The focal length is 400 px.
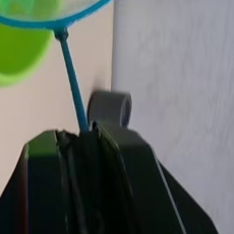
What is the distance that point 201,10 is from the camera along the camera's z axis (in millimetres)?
690

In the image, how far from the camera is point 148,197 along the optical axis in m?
0.065

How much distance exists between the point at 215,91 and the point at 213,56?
0.063m

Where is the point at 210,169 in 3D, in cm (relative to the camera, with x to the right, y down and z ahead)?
(17.5, 10.2, 80.6)

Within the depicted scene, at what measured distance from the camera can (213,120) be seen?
0.767 m

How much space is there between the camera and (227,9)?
0.681m

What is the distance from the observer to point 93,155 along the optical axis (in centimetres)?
7.9

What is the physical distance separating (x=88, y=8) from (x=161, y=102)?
0.592 m

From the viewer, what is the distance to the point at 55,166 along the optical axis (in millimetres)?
70

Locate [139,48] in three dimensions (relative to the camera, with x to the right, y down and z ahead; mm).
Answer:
(38, -123, 744)

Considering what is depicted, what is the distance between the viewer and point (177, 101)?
772mm

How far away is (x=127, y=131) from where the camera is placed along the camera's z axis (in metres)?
0.081

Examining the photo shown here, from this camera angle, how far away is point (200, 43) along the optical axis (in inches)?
28.17

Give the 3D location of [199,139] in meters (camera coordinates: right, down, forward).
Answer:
(0.152, 0.044, 0.788)
